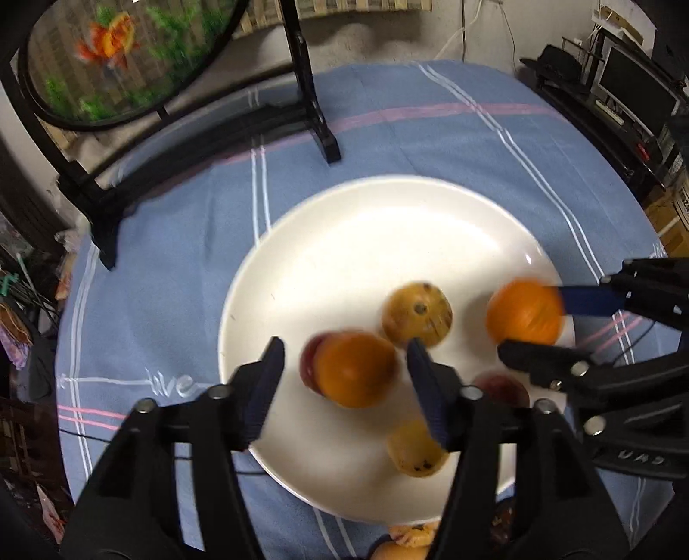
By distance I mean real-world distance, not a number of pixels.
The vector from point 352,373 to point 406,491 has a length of 9.9cm.
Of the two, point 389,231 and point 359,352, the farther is point 389,231.
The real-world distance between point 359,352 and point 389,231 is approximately 12.0cm.
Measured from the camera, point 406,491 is 12.3cm away.
